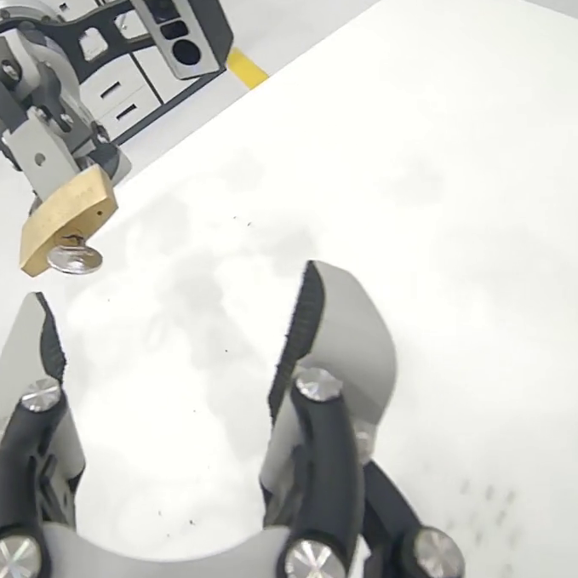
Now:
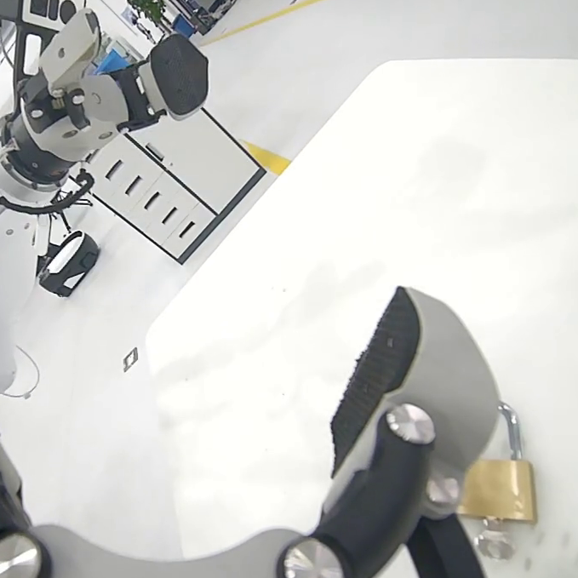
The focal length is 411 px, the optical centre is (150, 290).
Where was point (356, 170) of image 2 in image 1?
[365, 97]
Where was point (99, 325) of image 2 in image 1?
[11, 197]
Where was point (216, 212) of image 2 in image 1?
[163, 101]
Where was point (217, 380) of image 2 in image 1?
[144, 311]
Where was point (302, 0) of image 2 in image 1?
out of view
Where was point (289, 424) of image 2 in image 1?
[223, 389]
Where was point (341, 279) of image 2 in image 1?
[321, 230]
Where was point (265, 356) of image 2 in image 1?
[208, 298]
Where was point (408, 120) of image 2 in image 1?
[443, 52]
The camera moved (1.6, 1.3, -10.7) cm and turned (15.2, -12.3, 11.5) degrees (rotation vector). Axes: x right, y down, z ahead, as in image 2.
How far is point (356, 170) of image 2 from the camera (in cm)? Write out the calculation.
Match in image 1: (365, 97)
Lens distortion: small
Without the rotation = (365, 97) rotated by (-15.2, 12.3, -11.5) degrees = (426, 154)
Parallax in x = 426 - 356 = 70 px
Pixels from centre = 426 - 150 = 276 px
Depth = (focal length * move right - pixels from centre * move ahead) / parallax = (411 * 1.6 - 276 * (-10.7)) / 70 = (657.6 - (-2953.2)) / 70 = 3610.8 / 70 = 51.6 cm
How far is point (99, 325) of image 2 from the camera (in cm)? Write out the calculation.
Match in image 1: (11, 197)
Lens distortion: small
Without the rotation = (11, 197) rotated by (-15.2, 12.3, -11.5) degrees = (101, 328)
Parallax in y = 328 - 325 = 3 px, too small to triangulate
Depth ≈ 321.4 cm
